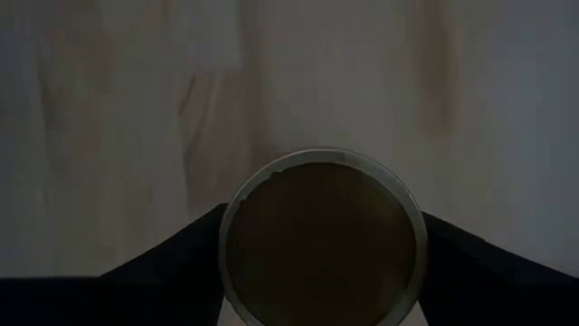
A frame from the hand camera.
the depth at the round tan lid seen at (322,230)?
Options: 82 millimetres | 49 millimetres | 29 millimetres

82 millimetres

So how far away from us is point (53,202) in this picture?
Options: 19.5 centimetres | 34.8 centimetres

19.5 centimetres

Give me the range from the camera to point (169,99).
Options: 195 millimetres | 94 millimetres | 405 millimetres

195 millimetres

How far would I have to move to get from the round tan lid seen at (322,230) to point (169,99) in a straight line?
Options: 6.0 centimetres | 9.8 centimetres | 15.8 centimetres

15.8 centimetres

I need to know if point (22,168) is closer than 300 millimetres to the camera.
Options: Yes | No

Yes

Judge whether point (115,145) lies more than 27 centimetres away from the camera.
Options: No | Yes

No

